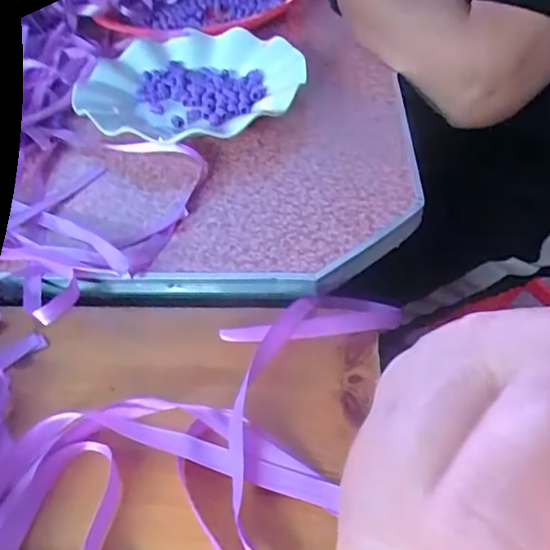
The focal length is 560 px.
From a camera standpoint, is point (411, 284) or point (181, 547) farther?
point (411, 284)

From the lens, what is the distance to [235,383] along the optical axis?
0.270 meters

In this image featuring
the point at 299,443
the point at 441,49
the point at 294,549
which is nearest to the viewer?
the point at 294,549

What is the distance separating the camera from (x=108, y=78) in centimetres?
49.0

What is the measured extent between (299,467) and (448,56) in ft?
1.239

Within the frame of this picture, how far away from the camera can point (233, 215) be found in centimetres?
36.8

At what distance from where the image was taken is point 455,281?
0.671 m

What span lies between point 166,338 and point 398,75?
1.097 feet

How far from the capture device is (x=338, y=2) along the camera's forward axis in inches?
22.32

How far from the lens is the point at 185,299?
0.339 m

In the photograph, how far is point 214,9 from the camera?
63.7 cm

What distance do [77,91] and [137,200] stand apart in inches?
5.38

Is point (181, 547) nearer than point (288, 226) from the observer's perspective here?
Yes

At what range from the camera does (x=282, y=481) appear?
0.232 metres

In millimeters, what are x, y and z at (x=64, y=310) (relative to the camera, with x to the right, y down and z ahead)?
(-118, 20, 315)

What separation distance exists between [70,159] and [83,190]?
1.92 inches

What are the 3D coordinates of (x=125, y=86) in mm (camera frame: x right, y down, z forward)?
(-131, -165, 491)

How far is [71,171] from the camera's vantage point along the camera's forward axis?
418 millimetres

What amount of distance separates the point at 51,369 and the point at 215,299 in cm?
9.9

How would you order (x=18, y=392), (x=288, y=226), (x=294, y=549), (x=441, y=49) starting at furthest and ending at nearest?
(x=441, y=49) > (x=288, y=226) > (x=18, y=392) > (x=294, y=549)

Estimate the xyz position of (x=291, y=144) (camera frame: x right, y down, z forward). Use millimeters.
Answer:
(13, -99, 424)

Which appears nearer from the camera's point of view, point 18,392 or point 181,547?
point 181,547

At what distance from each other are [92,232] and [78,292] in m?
0.047
